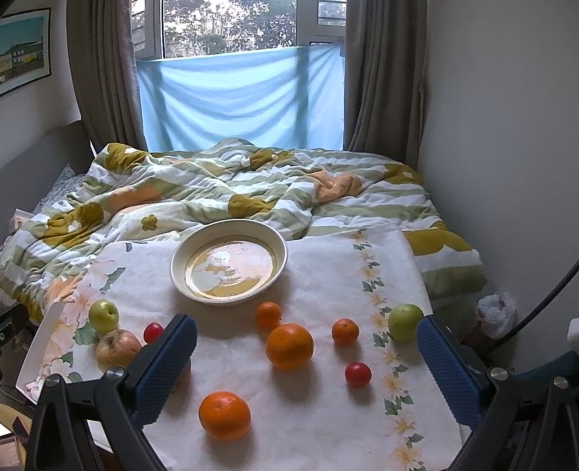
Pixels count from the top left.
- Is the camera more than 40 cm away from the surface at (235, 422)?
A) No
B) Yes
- A)
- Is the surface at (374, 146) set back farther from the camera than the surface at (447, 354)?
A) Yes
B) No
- A)
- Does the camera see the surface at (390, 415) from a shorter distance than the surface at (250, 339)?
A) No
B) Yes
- B)
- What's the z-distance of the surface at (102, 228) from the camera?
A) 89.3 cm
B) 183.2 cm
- A)
